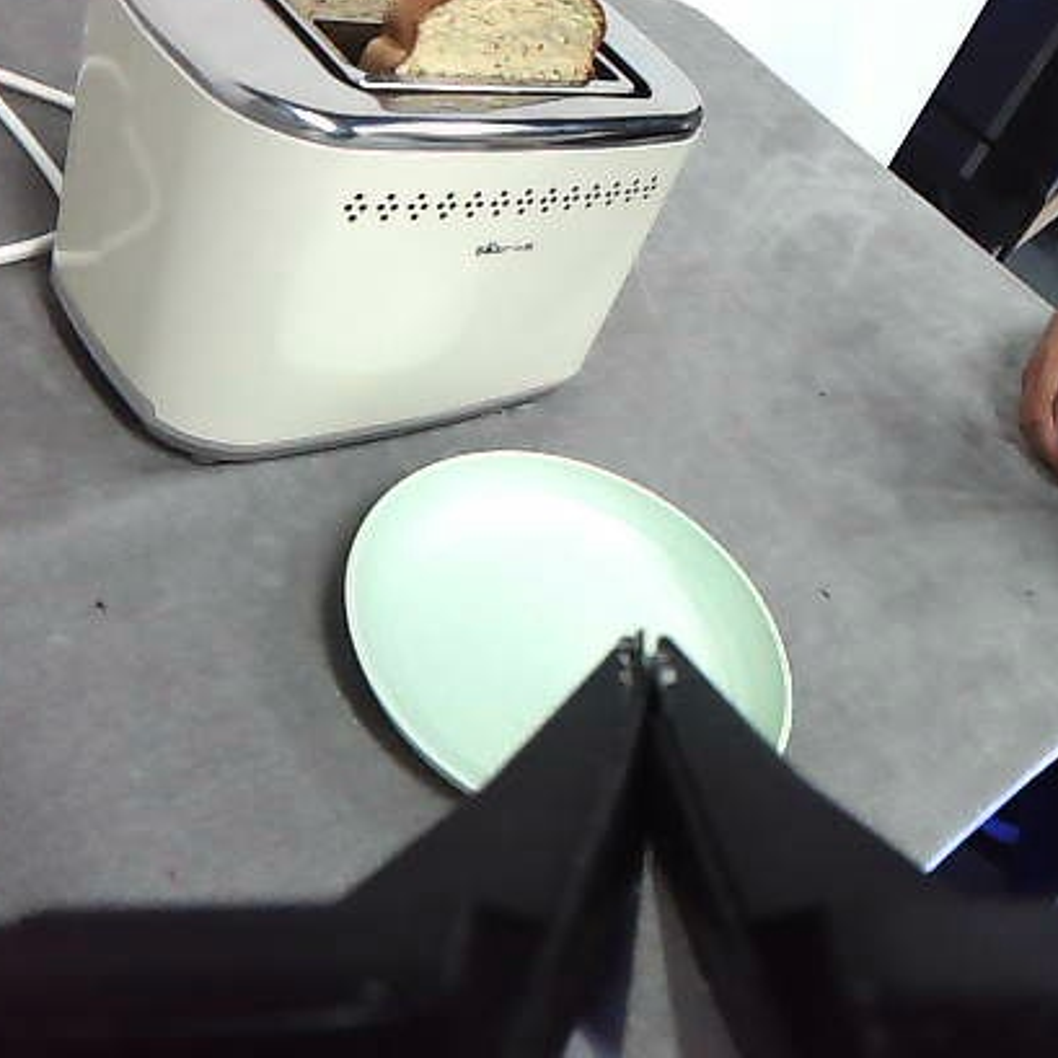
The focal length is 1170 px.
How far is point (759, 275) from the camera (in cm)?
85.3
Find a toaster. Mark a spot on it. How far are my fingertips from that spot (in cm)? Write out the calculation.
Where the fingertips would meet: pixel (644, 676), depth ≈ 13.3 cm
Toaster: pixel (311, 254), depth ≈ 43.5 cm
Forward = object depth - fingertip depth = 43.5 - 13.3 = 30.2 cm
Right of the fingertips ≈ -12.3 cm
Down from the fingertips ≈ -9.5 cm
Distance = √(forward² + right² + down²) = √(30.2² + (-12.3)² + (-9.5)²) = 34.0 cm
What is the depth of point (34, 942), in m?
0.055
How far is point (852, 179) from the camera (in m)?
1.065
